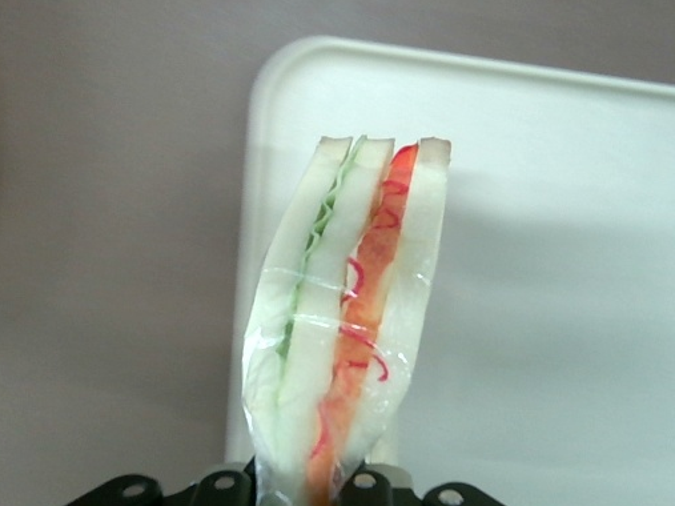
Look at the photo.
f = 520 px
Tell me the distance between the point at (199, 137) and the cream-beige rectangular plastic tray at (595, 281). I need it in mm. Roughly is fine. Tell me briefly. -> About 212 millimetres.
Depth estimate for the point at (204, 289), please. I need it in mm. Roughly is fine. Tell me briefly. -> The depth is 278 millimetres.
need distance the point at (204, 289) to the point at (485, 45)
I need it in mm. Roughly is fine. Tell me briefly. -> About 184 millimetres.
